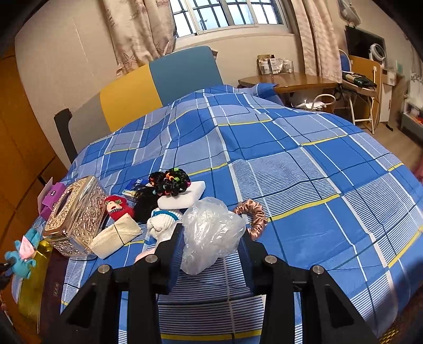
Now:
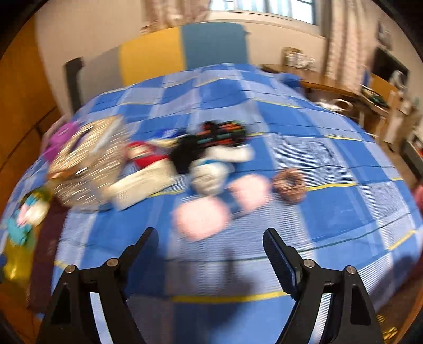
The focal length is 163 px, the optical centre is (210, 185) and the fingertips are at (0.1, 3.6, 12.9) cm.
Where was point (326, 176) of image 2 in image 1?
[298, 197]
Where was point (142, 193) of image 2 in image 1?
[118, 243]
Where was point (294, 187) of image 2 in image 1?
[252, 223]
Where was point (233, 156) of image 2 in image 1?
[178, 204]
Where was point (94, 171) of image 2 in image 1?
[75, 229]
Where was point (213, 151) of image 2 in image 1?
[159, 202]
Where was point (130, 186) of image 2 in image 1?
[105, 239]
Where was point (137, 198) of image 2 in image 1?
[115, 247]
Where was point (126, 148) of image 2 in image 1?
[105, 202]
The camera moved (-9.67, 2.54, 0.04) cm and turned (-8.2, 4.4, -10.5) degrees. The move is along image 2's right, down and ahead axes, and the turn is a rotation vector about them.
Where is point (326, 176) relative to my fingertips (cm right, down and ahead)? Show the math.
In image 1: (298, 197)
Lens distortion: too large to triangulate
Depth ≈ 25.0 cm
Right of the camera ≈ 22.0 cm
Down from the camera ≈ -1.6 cm
Offset = (right, down, depth) − fingertips = (22.0, -1.6, 25.0) − (0.1, 3.6, 12.9) = (21.9, -5.2, 12.1) cm
Between the fingers? no
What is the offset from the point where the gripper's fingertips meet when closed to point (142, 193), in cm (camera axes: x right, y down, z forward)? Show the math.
In image 1: (118, 243)
Lens distortion: too large to triangulate
Depth ≈ 24.4 cm
Right of the camera ≈ -10.7 cm
Down from the camera ≈ 1.2 cm
Offset = (right, down, depth) − fingertips = (-10.7, 1.2, 24.4) − (0.1, 3.6, 12.9) = (-10.8, -2.4, 11.5) cm
Between the fingers? no
